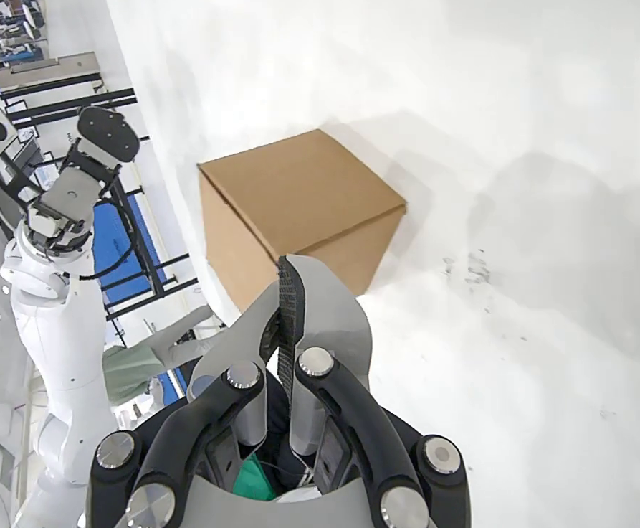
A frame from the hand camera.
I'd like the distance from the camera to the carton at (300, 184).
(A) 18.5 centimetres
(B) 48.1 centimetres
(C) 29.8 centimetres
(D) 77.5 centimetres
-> (A) 18.5 centimetres
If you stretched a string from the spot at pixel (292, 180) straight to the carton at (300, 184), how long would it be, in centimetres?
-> 0.5 centimetres.
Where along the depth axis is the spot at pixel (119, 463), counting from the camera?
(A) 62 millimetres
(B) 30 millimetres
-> (A) 62 millimetres
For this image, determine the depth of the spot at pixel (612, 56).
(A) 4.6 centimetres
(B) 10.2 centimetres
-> (B) 10.2 centimetres
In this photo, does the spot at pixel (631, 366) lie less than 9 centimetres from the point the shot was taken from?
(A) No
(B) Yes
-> (A) No
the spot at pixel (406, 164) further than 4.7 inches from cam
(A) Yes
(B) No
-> (A) Yes
